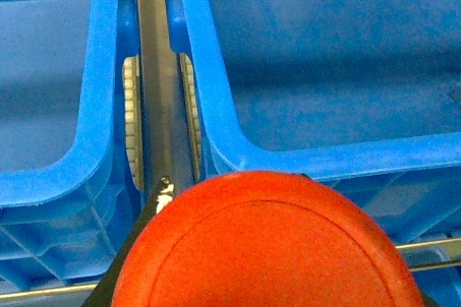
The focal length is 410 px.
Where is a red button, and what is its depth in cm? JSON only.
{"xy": [271, 262], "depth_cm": 6.1}
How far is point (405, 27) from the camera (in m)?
0.438
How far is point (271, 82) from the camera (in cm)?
39.4
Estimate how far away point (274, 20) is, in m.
0.437
